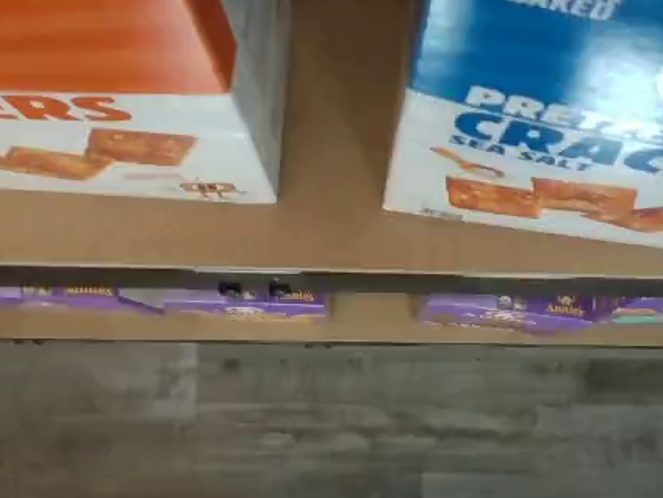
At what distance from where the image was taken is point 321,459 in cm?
103.7

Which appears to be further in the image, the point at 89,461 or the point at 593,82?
the point at 89,461

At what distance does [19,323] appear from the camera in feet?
3.295

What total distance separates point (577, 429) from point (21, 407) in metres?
0.613

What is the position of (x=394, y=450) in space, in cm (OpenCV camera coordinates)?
(7.0, 22.1, 103.6)

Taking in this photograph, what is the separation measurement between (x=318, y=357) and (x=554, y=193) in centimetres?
80.9

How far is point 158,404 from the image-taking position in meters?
1.051

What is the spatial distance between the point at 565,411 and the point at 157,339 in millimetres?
452

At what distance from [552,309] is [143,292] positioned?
0.374 m

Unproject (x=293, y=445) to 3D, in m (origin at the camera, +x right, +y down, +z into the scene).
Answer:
(-0.042, 0.216, 1.040)

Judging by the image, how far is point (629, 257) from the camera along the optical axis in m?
0.326

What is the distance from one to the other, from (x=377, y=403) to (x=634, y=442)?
0.285 metres

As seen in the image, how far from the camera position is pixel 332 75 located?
1.114 feet

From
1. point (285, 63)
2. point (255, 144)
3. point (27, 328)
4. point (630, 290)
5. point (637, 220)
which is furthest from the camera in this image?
point (27, 328)

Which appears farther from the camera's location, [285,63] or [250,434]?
[250,434]

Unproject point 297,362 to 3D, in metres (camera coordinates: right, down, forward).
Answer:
(-0.038, 0.127, 1.053)

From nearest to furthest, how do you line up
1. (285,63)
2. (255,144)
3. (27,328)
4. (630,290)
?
(255,144)
(285,63)
(630,290)
(27,328)

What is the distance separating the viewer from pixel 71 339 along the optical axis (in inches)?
39.87

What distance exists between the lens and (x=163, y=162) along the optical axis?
0.889ft

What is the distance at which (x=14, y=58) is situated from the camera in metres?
0.184

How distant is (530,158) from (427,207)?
8.6 centimetres

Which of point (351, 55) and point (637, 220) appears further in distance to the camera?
point (351, 55)

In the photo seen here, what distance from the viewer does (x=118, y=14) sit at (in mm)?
161
